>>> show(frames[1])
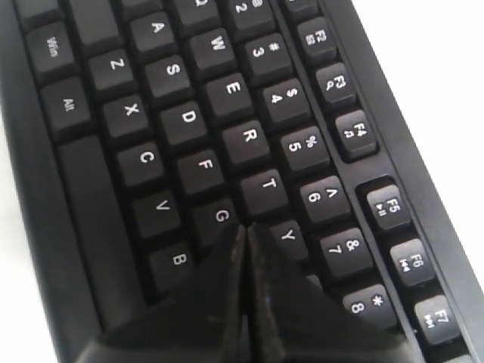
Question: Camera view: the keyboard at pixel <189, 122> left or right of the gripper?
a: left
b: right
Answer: a

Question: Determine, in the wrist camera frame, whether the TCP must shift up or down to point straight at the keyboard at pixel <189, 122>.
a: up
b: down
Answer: a

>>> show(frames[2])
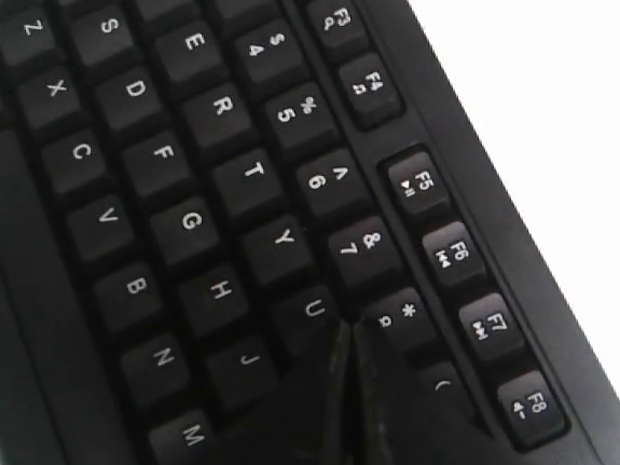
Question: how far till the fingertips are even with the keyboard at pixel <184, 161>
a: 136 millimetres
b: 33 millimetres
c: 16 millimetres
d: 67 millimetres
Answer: b

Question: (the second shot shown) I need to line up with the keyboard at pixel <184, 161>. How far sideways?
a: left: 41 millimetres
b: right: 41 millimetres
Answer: a

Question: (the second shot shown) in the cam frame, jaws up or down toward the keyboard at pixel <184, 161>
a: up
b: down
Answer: a

